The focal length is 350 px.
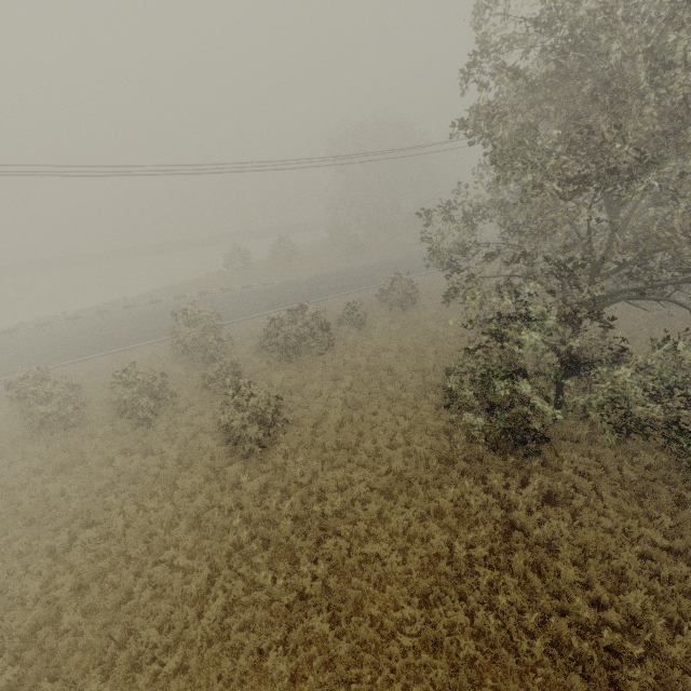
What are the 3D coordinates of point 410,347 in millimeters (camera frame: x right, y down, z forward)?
(4074, 101, 21547)

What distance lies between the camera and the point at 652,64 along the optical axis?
32.1 feet

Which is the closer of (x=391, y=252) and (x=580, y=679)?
(x=580, y=679)

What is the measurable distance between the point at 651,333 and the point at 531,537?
17.5 metres

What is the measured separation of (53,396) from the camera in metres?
15.9

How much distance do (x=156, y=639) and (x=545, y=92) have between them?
1801 centimetres

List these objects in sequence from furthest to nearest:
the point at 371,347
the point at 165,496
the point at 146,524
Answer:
1. the point at 371,347
2. the point at 165,496
3. the point at 146,524

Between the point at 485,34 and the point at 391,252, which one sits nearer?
the point at 485,34

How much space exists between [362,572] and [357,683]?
2.46 meters

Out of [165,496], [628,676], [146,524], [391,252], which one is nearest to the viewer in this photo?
[628,676]

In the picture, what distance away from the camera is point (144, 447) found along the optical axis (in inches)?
594

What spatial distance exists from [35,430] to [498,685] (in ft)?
68.8

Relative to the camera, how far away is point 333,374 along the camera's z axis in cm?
1891

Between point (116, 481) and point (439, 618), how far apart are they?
12479 millimetres

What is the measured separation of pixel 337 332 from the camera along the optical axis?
24.2 m

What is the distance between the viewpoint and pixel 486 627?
8.57 meters

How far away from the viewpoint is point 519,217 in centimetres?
1404

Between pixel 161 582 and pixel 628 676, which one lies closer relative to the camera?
pixel 628 676

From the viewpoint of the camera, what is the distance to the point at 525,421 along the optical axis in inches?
508

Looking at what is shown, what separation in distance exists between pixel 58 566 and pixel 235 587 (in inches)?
234
